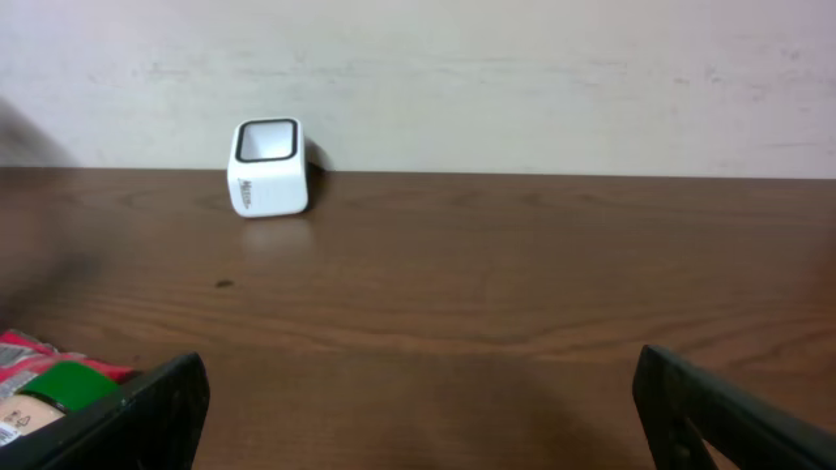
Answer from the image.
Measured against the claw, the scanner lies left.
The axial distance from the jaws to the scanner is 40 cm.
